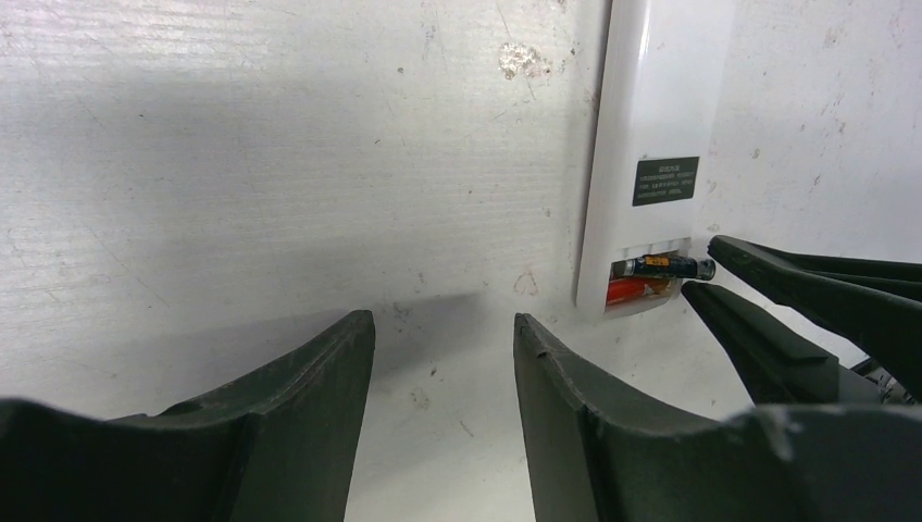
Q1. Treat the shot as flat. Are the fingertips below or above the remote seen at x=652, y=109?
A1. The fingertips appear below the remote seen at x=652, y=109 in the shot.

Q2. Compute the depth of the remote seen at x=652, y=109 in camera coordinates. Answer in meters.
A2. The depth of the remote is 0.166 m.

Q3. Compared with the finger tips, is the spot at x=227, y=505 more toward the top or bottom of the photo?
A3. The spot at x=227, y=505 is nearer the bottom of the photo than the finger tips.

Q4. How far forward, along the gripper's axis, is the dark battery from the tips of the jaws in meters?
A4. The approach-axis offset between the TCP and the dark battery is 0.045 m.

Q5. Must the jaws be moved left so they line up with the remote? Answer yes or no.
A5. No

